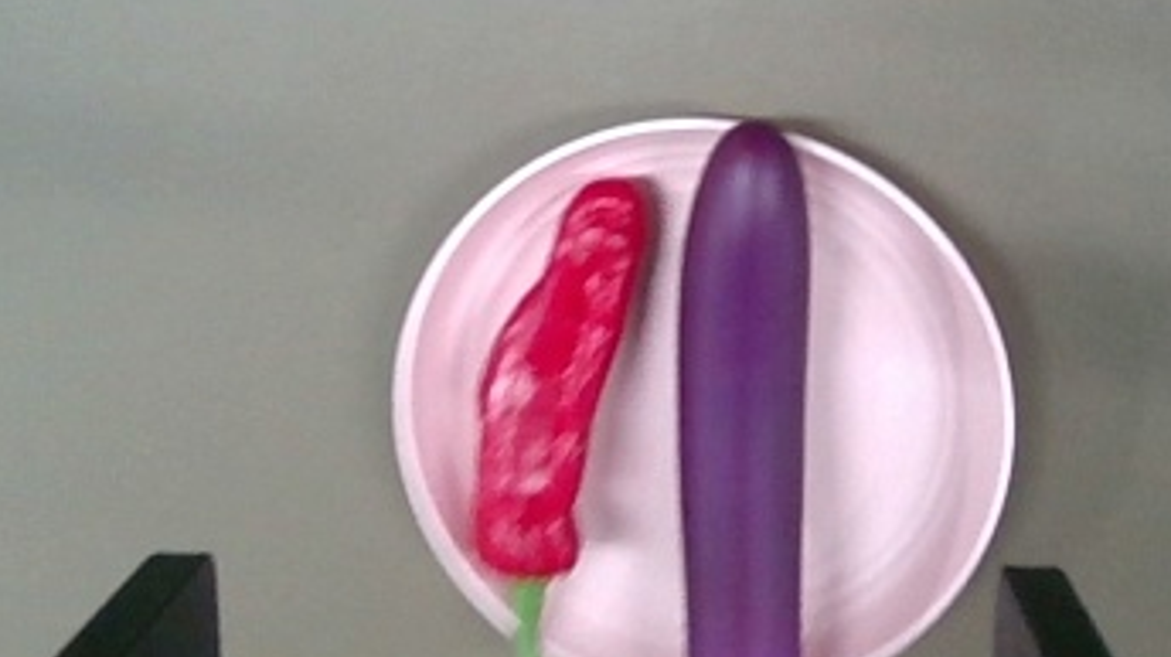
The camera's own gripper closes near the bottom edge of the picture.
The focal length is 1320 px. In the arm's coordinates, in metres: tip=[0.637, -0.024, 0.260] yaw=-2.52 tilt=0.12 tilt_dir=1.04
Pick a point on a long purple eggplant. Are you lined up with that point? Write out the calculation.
Long purple eggplant: pixel (743, 263)
Where the gripper would land: (741, 252)
Gap right in the picture ≈ 0.001 m
Gap up in the picture ≈ -0.004 m
Picture right, in the arm's axes = (cos(yaw), sin(yaw)) = (cos(-2.52), sin(-2.52)) = (-0.813, -0.582)
Picture up, in the arm's axes = (-sin(yaw), cos(yaw)) = (0.582, -0.813)
Move = gap right × picture right + gap up × picture up = 0.001 × (-0.813, -0.582) + (-0.004) × (0.582, -0.813) = (-0.003, 0.003) m
New position = tip + move = (0.637, -0.024) + (-0.003, 0.003) = (0.634, -0.021) m
Distance to move = √((-0.003)² + 0.003²) = 0.004 m
Lined up (within 0.02 m)? 0.004 < 0.02, so yes
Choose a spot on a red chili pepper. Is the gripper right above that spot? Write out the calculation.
Red chili pepper: pixel (556, 348)
Where the gripper would land: (741, 252)
Gap right in the picture ≈ -0.061 m
Gap up in the picture ≈ -0.037 m
Picture right, in the arm's axes = (cos(yaw), sin(yaw)) = (cos(-2.52), sin(-2.52)) = (-0.813, -0.582)
Picture up, in the arm's axes = (-sin(yaw), cos(yaw)) = (0.582, -0.813)
Move = gap right × picture right + gap up × picture up = -0.061 × (-0.813, -0.582) + (-0.037) × (0.582, -0.813) = (0.028, 0.066) m
New position = tip + move = (0.637, -0.024) + (0.028, 0.066) = (0.665, 0.042) m
Distance to move = √(0.028² + 0.066²) = 0.072 m
Lined up (within 0.02 m)? 0.072 ≥ 0.02, so no
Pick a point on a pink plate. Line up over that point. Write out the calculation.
Pink plate: pixel (910, 386)
Where the gripper would land: (741, 252)
Gap right in the picture ≈ 0.050 m
Gap up in the picture ≈ -0.053 m
Picture right, in the arm's axes = (cos(yaw), sin(yaw)) = (cos(-2.52), sin(-2.52)) = (-0.813, -0.582)
Picture up, in the arm's axes = (-sin(yaw), cos(yaw)) = (0.582, -0.813)
Move = gap right × picture right + gap up × picture up = 0.050 × (-0.813, -0.582) + (-0.053) × (0.582, -0.813) = (-0.071, 0.014) m
New position = tip + move = (0.637, -0.024) + (-0.071, 0.014) = (0.566, -0.010) m
Distance to move = √((-0.071)² + 0.014²) = 0.072 m
Lined up before moving (within 0.02 m)? 0.072 ≥ 0.02, so no
